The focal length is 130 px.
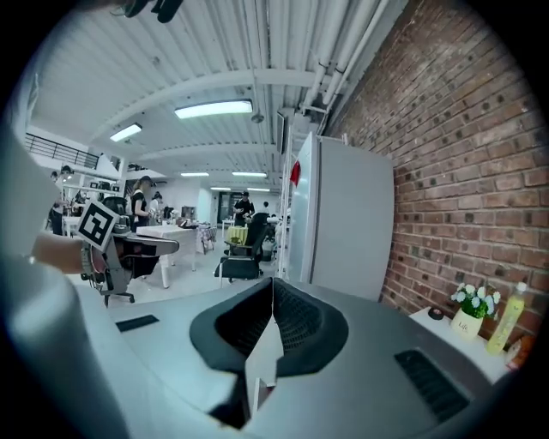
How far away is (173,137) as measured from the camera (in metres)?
2.474

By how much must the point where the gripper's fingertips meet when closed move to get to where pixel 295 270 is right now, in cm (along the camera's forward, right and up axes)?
(57.9, 12.4, -24.6)

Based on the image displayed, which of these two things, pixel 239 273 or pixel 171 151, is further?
pixel 171 151

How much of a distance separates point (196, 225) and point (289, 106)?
2495mm

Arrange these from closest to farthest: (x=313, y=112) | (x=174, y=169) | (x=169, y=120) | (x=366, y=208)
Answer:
1. (x=366, y=208)
2. (x=313, y=112)
3. (x=169, y=120)
4. (x=174, y=169)

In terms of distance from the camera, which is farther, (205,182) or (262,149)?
(205,182)

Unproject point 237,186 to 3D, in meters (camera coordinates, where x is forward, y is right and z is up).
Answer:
(3.959, -1.182, 0.964)

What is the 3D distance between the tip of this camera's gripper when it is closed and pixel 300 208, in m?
0.621

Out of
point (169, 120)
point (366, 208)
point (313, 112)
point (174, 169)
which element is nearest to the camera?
point (366, 208)

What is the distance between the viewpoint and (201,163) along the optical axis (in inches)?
144.30

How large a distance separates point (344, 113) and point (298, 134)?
2.495 ft

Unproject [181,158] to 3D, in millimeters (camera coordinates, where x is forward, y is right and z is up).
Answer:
(3300, -2875, 1816)

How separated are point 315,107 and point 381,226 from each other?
5.326 ft

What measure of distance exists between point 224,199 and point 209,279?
9.599 ft

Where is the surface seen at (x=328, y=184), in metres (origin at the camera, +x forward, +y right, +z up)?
(0.575, 0.256, 0.151)

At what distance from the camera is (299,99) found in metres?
1.535

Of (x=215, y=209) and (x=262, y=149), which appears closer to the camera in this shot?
(x=262, y=149)

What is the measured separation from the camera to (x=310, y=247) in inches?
22.50

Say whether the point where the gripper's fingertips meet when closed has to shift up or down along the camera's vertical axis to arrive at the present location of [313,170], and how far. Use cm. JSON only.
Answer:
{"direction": "up", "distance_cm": 26.9}

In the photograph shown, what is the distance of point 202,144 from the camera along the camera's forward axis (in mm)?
2953

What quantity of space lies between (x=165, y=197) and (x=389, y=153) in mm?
5856

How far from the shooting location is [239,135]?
8.611 ft

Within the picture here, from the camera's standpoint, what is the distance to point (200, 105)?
1263 mm

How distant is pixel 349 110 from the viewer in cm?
108.8

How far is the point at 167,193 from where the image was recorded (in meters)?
3.952

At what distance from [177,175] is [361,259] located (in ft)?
17.563

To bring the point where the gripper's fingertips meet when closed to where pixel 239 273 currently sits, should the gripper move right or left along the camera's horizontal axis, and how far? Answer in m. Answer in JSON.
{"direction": "left", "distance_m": 0.364}
